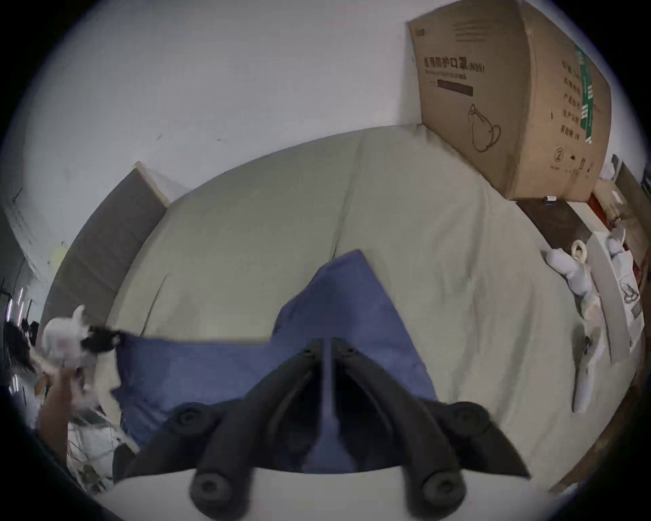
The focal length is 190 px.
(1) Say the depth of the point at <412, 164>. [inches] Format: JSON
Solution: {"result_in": 17.1}
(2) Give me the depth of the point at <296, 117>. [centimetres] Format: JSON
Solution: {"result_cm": 67.1}
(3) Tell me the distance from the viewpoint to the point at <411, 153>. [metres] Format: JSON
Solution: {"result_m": 0.473}
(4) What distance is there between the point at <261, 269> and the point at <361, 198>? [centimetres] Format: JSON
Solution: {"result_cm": 24.7}
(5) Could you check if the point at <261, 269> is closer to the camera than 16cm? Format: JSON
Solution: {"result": false}
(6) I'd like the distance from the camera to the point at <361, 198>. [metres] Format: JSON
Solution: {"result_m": 0.391}
